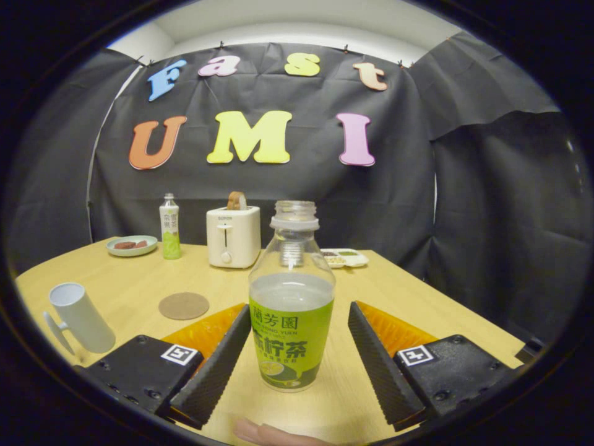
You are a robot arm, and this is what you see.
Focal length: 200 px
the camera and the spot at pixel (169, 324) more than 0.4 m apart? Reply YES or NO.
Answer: NO
